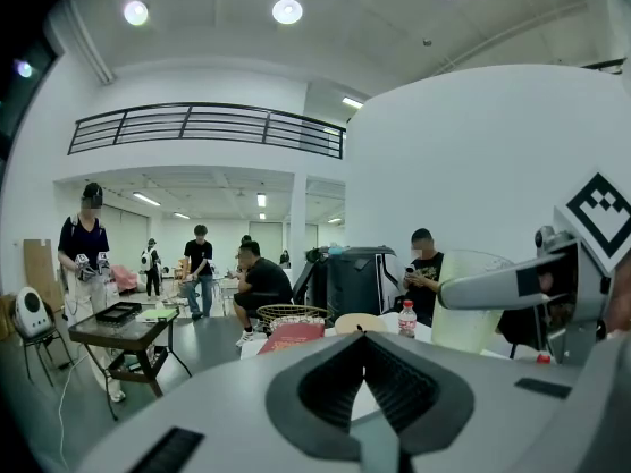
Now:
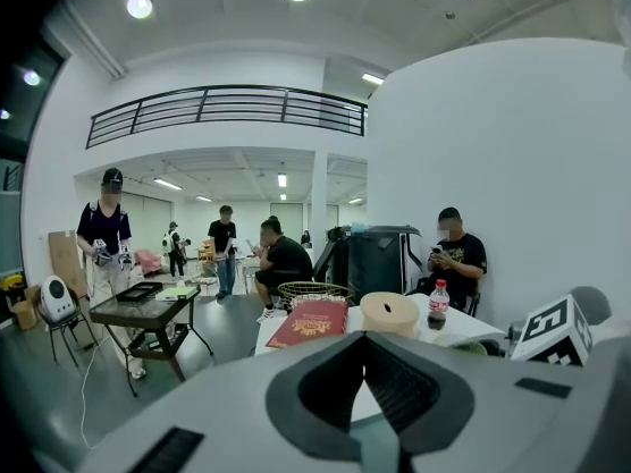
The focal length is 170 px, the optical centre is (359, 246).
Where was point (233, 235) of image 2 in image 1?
[208, 255]
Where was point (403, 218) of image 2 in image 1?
[379, 239]
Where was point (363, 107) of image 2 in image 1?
[342, 130]
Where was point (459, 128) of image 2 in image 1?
[429, 154]
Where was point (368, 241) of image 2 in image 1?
[345, 262]
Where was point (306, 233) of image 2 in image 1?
[286, 252]
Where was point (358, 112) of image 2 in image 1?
[337, 136]
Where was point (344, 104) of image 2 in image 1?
[324, 128]
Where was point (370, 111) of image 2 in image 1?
[348, 135]
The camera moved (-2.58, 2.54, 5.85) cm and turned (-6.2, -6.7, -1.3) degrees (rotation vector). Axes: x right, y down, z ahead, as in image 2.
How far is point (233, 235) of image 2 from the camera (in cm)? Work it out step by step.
In image 1: (208, 255)
Lens distortion: too large to triangulate
Depth by eye ≈ 266.4 cm
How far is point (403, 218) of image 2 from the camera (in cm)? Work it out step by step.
In image 1: (379, 239)
Lens distortion: small
With the camera's turn undone = (379, 239) rotated by (6.2, 6.7, 1.3) degrees = (400, 221)
Disparity in x = 400 - 403 = -3 px, too small to triangulate
Depth by eye ≈ 210.6 cm
